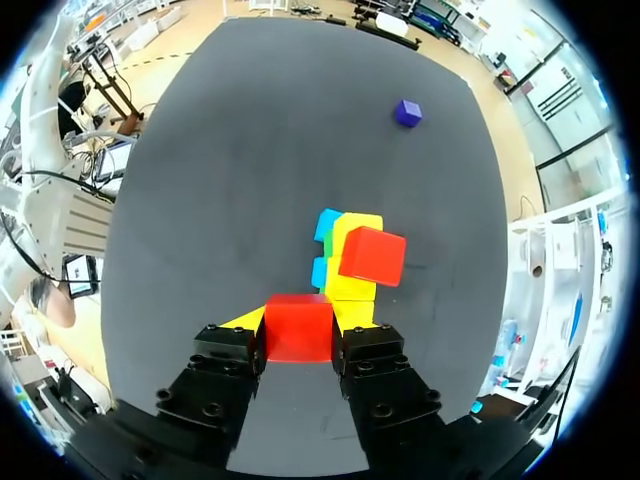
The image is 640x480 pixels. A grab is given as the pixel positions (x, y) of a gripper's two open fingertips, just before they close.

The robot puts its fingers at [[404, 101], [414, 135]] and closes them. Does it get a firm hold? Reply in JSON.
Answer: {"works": true}

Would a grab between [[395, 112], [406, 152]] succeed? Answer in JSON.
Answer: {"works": false, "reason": "finger_hits_object"}

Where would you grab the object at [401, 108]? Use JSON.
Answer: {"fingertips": [[390, 105], [421, 125]]}

